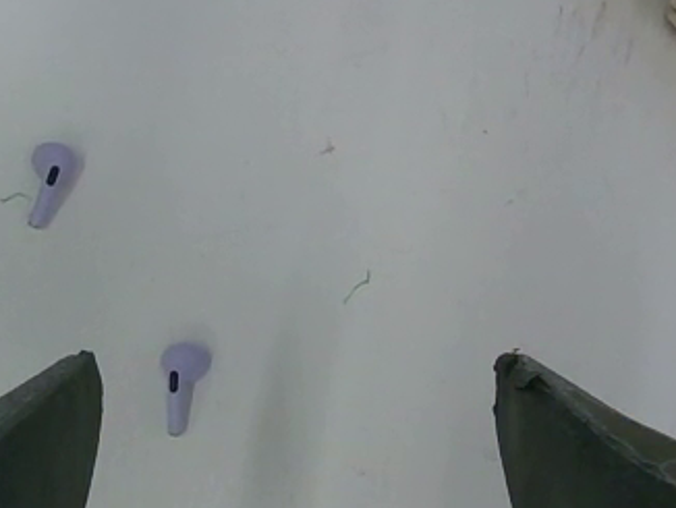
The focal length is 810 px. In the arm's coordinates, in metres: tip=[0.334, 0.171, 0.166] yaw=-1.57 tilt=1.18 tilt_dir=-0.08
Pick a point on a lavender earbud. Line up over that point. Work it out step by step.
Lavender earbud: pixel (185, 363)
Going straight down, the gripper lands at: (222, 442)
Gap right in the picture ≈ -0.015 m
Gap up in the picture ≈ 0.027 m
Picture right, in the arm's axes = (cos(yaw), sin(yaw)) = (cos(-1.57), sin(-1.57)) = (0.001, -1.000)
Picture up, in the arm's axes = (-sin(yaw), cos(yaw)) = (1.000, 0.001)
Move = gap right × picture right + gap up × picture up = -0.015 × (0.001, -1.000) + 0.027 × (1.000, 0.001) = (0.027, 0.015) m
New position = tip + move = (0.334, 0.171) + (0.027, 0.015) = (0.361, 0.186) m
Length of the move = √(0.027² + 0.015²) = 0.031 m
Lined up before moving (within 0.02 m)? 0.031 ≥ 0.02, so no
